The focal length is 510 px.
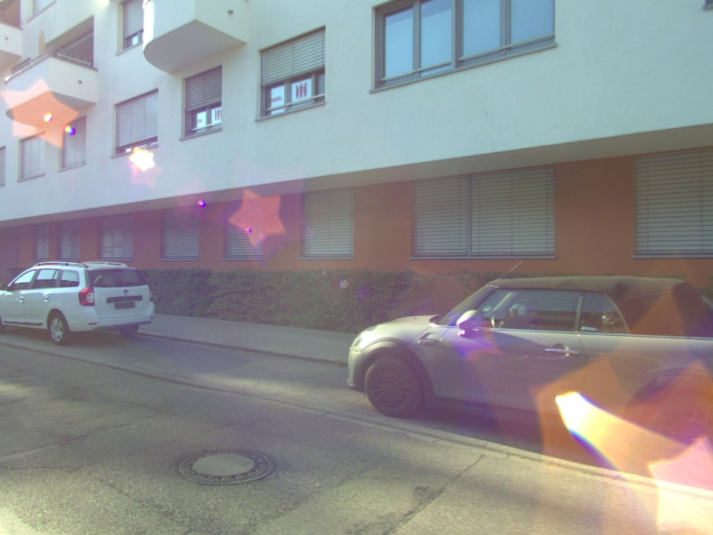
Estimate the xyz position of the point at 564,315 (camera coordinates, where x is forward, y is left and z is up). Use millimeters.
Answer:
(4626, -1747, -392)

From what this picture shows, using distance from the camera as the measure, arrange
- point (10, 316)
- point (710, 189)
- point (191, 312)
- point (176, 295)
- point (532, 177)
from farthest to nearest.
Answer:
point (176, 295)
point (191, 312)
point (10, 316)
point (532, 177)
point (710, 189)

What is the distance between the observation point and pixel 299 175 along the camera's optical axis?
11064 millimetres

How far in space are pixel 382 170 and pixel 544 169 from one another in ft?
9.98

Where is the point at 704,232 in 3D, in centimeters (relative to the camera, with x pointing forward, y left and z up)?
(818, -505, 51)

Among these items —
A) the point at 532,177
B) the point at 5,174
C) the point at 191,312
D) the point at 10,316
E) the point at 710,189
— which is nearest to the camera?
the point at 710,189

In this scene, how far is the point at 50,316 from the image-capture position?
9120 mm

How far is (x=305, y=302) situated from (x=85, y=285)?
5007mm

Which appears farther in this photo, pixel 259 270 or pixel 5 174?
pixel 5 174

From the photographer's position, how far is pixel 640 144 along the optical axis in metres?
8.54

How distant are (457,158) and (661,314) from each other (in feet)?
19.0

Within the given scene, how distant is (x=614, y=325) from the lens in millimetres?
4367

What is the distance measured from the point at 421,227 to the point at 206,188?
572cm

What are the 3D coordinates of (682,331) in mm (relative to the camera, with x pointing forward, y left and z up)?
(4197, -2424, -462)

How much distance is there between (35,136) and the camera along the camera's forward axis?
57.4 ft

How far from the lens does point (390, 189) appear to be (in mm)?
10926

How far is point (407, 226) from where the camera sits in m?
10.7

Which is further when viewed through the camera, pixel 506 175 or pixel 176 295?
pixel 176 295

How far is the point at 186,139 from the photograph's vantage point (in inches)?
487

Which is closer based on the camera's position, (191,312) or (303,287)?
(303,287)

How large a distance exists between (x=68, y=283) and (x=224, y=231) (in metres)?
5.35

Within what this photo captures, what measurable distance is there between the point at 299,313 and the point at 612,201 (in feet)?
21.2

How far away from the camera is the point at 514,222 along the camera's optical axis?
31.8 feet
